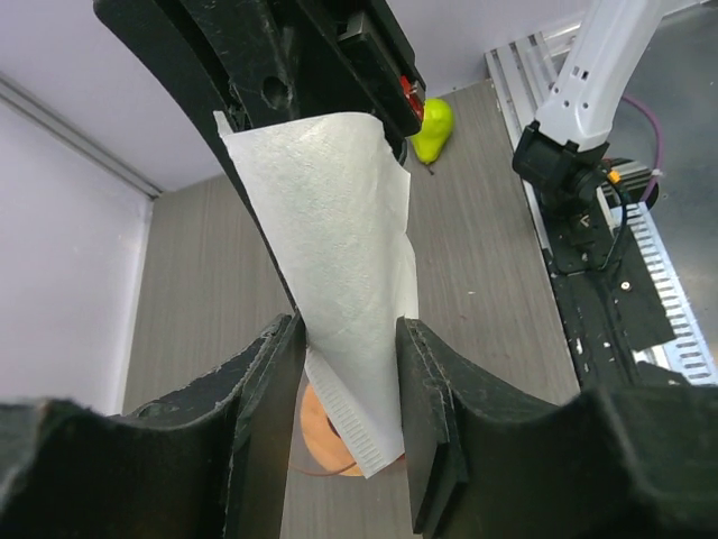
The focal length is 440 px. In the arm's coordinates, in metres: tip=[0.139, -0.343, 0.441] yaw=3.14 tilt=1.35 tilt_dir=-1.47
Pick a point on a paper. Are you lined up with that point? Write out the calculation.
Paper: at (325, 182)
Where the gripper would land, going straight down: (507, 437)
Offset right in the picture ≈ 0.014 m (measured parallel to the ground, though from here the point appears left of the landing spot)
Offset up in the picture ≈ 0.024 m
Picture right, in the arm's axes = (cos(yaw), sin(yaw)) = (cos(3.14), sin(3.14)) = (-1.000, 0.002)
Picture up, in the arm's axes = (-sin(yaw), cos(yaw)) = (-0.002, -1.000)
Move = offset right × picture right + offset up × picture up = 0.014 × (-1.000, 0.002) + 0.024 × (-0.002, -1.000) = (-0.014, -0.024) m
Goal = tip + move = (0.139, -0.343) + (-0.014, -0.024) = (0.125, -0.367) m
Distance to move = √((-0.014)² + (-0.024)²) = 0.028 m
Lined up (within 0.02 m)? 0.028 ≥ 0.02, so no
